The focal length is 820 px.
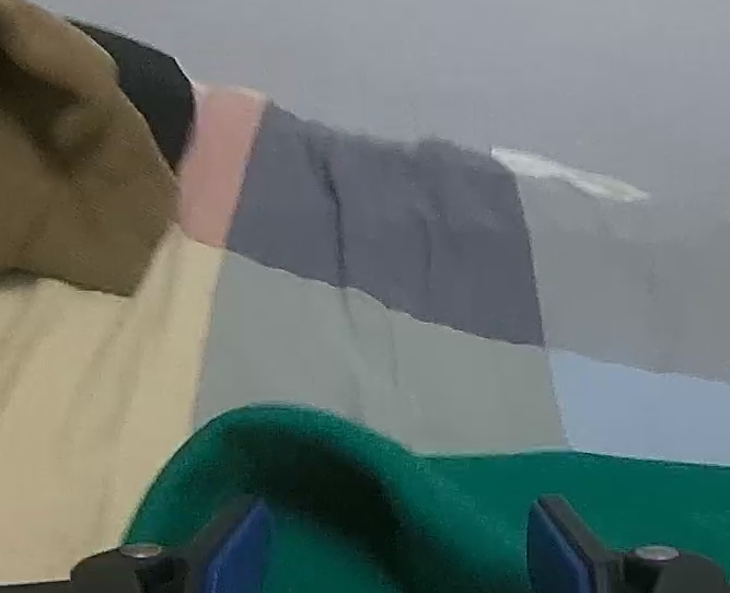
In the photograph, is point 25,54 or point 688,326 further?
point 688,326

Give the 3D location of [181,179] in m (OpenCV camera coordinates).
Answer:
(-0.094, -0.060, 0.410)

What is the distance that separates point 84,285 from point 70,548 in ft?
0.426

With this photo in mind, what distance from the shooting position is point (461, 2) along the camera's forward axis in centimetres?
132.8

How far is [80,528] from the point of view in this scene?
25.8 centimetres

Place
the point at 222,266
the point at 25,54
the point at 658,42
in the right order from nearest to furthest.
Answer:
the point at 25,54, the point at 222,266, the point at 658,42

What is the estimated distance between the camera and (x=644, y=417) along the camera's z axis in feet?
1.197

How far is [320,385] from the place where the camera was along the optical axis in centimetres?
33.7

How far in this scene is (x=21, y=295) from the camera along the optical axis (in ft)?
1.091

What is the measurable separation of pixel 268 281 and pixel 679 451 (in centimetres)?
20.4

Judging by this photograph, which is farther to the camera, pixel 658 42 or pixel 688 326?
pixel 658 42

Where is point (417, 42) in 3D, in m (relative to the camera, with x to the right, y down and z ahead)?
(0.087, -0.440, 1.373)

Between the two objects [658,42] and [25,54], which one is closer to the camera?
[25,54]

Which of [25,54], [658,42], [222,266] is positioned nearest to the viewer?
[25,54]

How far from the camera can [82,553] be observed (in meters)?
0.250

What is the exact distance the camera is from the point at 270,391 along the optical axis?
0.328 meters

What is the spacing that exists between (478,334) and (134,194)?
17.2cm

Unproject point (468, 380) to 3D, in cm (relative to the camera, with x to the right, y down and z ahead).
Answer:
(4.6, 3.7, 35.8)

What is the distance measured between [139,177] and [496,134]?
3.903ft

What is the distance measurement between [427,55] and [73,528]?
1251mm

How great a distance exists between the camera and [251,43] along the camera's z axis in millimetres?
1378

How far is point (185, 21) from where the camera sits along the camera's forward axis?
135.1 centimetres

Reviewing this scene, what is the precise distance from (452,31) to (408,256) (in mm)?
1051
